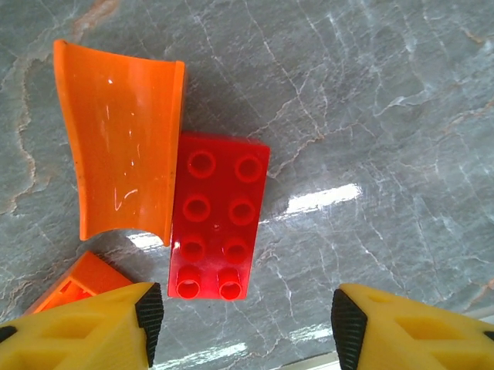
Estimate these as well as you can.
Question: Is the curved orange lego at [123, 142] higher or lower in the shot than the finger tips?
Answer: higher

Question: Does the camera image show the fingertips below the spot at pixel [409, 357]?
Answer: no

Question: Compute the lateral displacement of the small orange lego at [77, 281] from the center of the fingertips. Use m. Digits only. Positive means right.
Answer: -0.060

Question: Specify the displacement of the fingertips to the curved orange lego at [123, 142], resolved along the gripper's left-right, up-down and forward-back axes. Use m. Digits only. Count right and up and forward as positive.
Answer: (-0.038, +0.043, +0.019)

